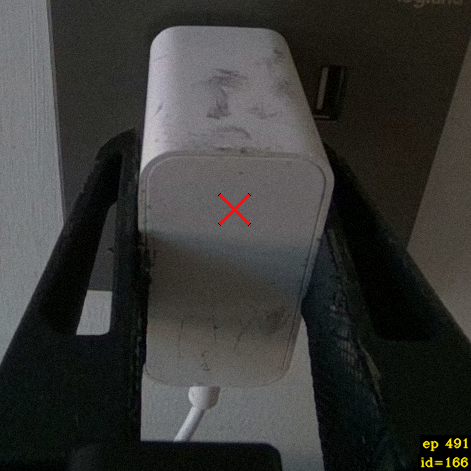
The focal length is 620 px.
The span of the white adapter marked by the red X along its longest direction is 71 mm.
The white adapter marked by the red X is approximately 29 mm in width.
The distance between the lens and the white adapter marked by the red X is 96 mm.
